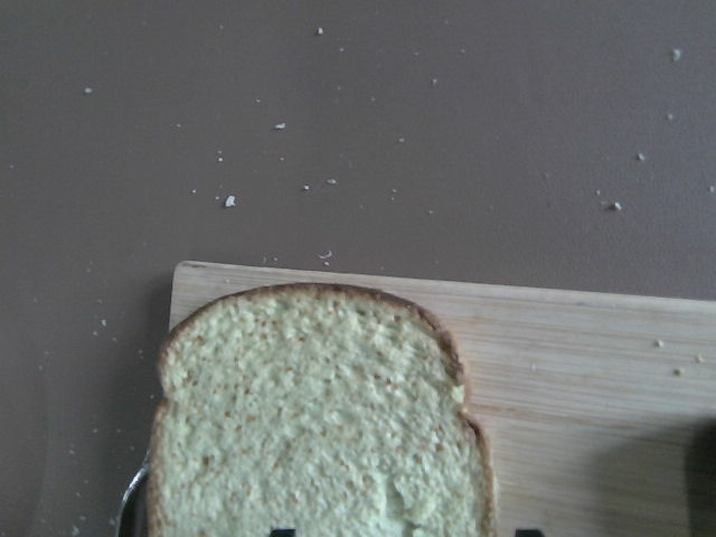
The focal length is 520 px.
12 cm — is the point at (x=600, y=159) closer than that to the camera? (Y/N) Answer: N
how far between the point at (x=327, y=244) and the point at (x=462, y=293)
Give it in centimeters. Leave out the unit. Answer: 5.8
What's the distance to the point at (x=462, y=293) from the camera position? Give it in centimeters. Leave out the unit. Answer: 17.1
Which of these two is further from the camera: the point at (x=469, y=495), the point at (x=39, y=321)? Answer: point at (x=39, y=321)
